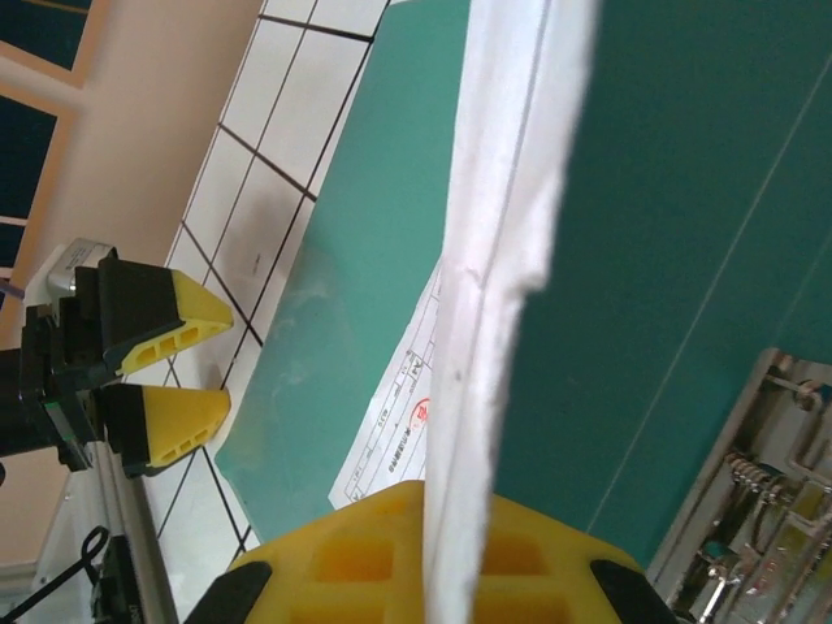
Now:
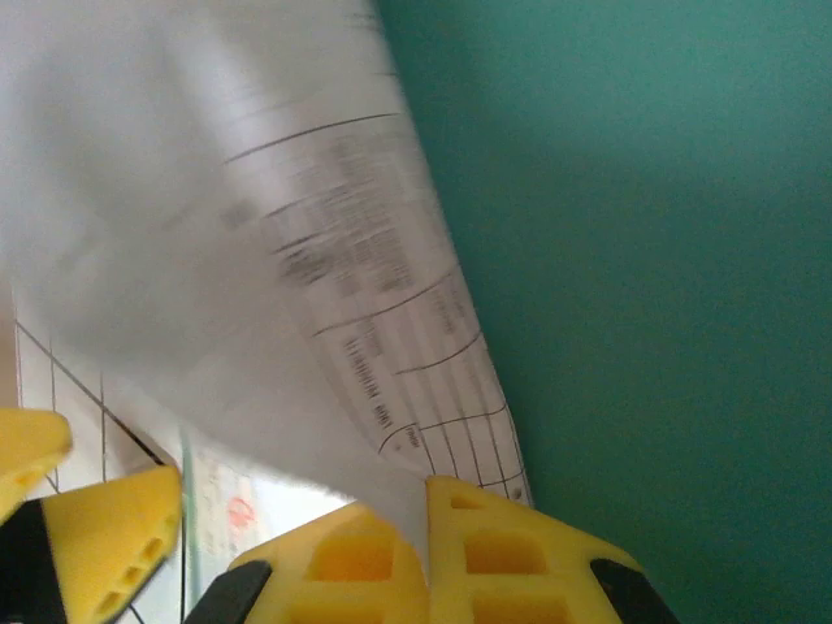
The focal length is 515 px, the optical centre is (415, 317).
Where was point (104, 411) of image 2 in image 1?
[249, 328]
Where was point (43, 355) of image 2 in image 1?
[201, 260]
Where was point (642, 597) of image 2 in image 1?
on the gripper
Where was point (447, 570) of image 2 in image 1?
on the gripper
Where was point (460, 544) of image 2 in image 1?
on the gripper
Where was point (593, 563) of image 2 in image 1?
on the gripper
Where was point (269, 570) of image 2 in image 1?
on the gripper
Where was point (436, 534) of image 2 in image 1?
on the gripper
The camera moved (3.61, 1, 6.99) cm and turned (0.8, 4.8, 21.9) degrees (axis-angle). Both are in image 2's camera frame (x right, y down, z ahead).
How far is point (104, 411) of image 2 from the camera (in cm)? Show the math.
Same point in image 1: (249, 328)
Lens distortion: small
Corrected for the turn = (249, 328) rotated by (-0.8, -4.8, -21.9) degrees = (219, 407)
Shift in x = 219 - 104 = 115 px
Pixels from centre = 219 - 415 = -196 px
Depth = (focal length · move right - pixels from centre · move ahead) / shift = (515 · 3.61 - (-196) · 6.99) / 115 = (1859.15 - (-1370.04)) / 115 = 3229.19 / 115 = 28.1 cm
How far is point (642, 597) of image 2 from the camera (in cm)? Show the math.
Same point in image 1: it moves with the camera, so can't triangulate
Depth by eye ≈ 5.5 cm
